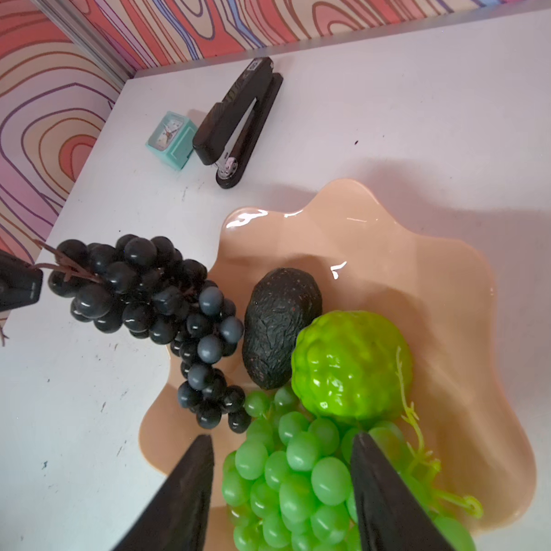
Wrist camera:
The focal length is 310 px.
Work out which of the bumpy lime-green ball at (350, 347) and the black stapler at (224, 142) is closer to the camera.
It's the bumpy lime-green ball.

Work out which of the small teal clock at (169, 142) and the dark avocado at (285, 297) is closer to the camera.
It's the dark avocado.

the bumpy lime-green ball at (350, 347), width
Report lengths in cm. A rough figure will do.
About 7 centimetres.

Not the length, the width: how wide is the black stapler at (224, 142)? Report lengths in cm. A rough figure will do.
It's about 6 centimetres across.

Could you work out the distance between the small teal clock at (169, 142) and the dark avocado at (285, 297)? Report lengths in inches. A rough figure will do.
That's roughly 12 inches.

